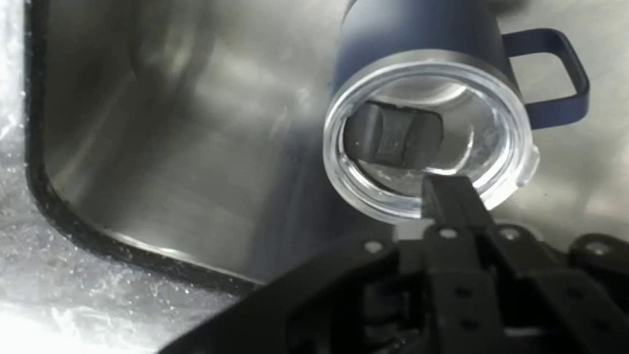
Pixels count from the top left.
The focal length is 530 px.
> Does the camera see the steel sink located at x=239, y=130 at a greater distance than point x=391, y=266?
Yes
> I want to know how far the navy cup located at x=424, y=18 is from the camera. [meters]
Roughly 0.221m
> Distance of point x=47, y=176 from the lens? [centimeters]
Roughly 22.2cm
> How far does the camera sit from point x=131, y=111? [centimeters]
Roughly 28.4cm
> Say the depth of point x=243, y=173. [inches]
Roughly 12.4in
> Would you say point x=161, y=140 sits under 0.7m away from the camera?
Yes
